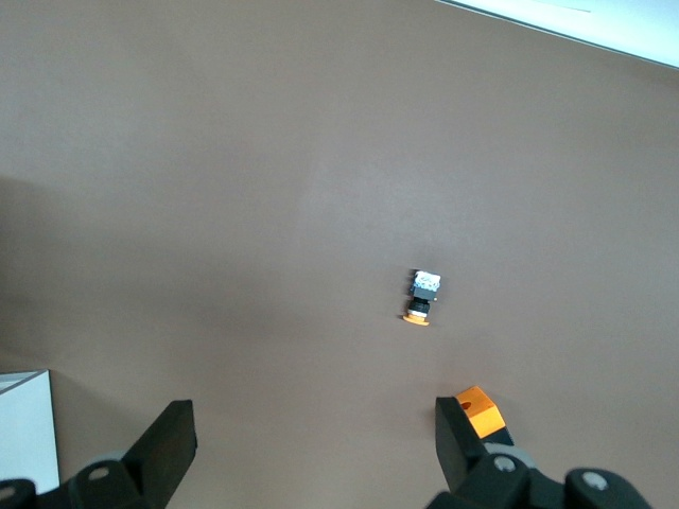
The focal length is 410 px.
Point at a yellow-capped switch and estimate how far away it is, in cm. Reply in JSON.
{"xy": [482, 413], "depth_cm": 56.1}
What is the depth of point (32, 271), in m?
0.596
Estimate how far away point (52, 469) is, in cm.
60.9
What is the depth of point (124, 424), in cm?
61.8
